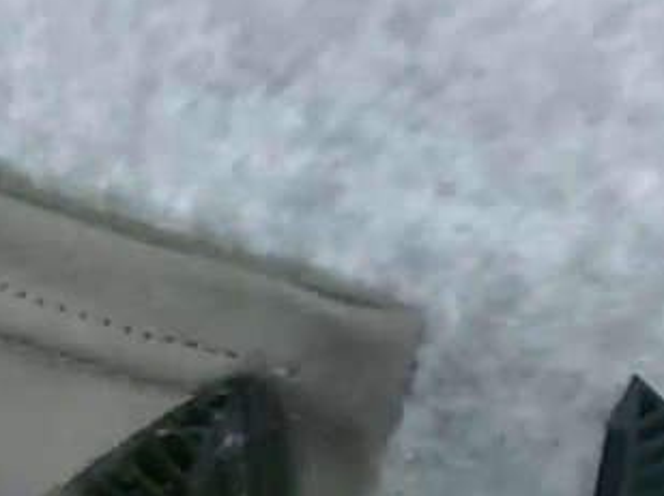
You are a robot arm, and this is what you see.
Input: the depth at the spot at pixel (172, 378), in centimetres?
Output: The estimated depth of the spot at pixel (172, 378) from the camera is 12.3 centimetres.
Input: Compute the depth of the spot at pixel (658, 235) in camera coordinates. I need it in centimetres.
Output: The spot at pixel (658, 235) has a depth from the camera of 12.5 centimetres.
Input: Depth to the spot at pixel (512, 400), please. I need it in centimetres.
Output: The distance from the camera to the spot at pixel (512, 400) is 12.8 centimetres.
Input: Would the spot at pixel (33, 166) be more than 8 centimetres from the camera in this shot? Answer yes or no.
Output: yes
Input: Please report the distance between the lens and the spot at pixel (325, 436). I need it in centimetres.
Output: The z-distance from the camera to the spot at pixel (325, 436) is 12.7 centimetres.
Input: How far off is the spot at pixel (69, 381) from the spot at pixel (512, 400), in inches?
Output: In the real scene, the spot at pixel (512, 400) and the spot at pixel (69, 381) are separated by 2.3 inches, point to point.
